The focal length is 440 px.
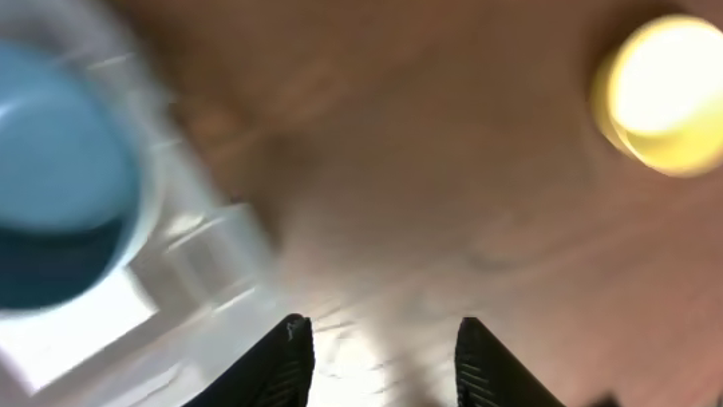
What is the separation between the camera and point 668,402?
42.7 centimetres

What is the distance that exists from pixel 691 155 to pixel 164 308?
0.474 metres

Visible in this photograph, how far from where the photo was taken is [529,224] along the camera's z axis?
0.390 m

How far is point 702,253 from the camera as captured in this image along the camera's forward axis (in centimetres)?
40.4

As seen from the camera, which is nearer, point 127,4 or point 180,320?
point 127,4

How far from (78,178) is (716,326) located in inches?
23.20

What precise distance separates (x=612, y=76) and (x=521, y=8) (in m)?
0.095

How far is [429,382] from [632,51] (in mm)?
345

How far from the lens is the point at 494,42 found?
363mm

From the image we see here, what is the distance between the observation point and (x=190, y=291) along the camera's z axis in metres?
0.381

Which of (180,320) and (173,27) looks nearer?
(173,27)

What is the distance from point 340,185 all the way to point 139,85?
7.15 inches

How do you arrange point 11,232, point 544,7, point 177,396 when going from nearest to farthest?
point 11,232
point 544,7
point 177,396

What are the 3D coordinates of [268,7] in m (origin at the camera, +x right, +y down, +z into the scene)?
(-0.075, -0.160, 0.351)

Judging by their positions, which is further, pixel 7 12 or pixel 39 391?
pixel 39 391

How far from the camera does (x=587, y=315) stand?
40.7 cm

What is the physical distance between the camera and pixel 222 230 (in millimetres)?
375

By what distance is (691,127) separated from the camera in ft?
1.208

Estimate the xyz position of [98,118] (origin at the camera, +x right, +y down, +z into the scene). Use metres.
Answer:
(-0.195, -0.063, 0.327)

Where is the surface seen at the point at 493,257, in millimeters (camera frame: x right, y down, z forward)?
(120, 49, 393)

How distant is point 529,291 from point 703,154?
19.0 cm

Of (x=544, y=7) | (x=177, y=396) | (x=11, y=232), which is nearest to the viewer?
(x=11, y=232)

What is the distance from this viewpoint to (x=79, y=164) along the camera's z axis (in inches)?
12.99
